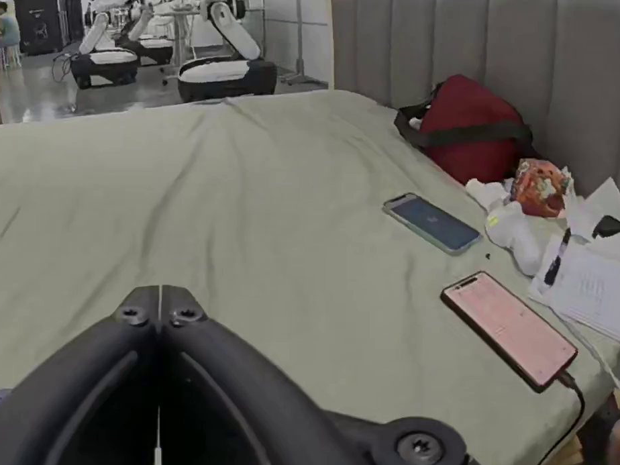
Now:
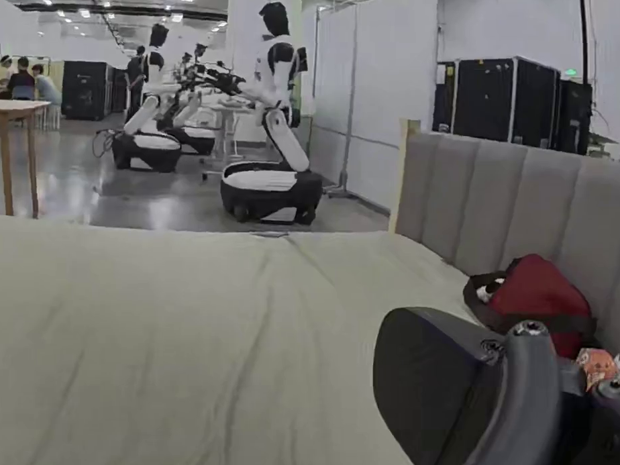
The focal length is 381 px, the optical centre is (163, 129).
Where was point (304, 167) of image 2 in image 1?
[255, 55]
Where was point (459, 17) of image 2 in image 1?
out of view
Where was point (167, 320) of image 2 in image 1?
[100, 171]
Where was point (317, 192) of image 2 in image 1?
[272, 79]
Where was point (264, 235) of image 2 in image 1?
[203, 104]
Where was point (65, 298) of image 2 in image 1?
[10, 171]
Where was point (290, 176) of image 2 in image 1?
[242, 64]
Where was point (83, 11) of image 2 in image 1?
out of view
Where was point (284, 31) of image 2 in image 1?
out of view
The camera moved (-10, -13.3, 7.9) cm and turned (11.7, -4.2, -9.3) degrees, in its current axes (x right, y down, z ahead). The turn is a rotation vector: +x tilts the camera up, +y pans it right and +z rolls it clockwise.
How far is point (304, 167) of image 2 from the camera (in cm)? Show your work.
Match in image 1: (255, 55)
Lens distortion: too large to triangulate
Estimated depth ≈ 258.2 cm
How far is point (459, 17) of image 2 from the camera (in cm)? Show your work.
Match in image 1: out of view, so can't triangulate
Estimated depth ≈ 628.4 cm
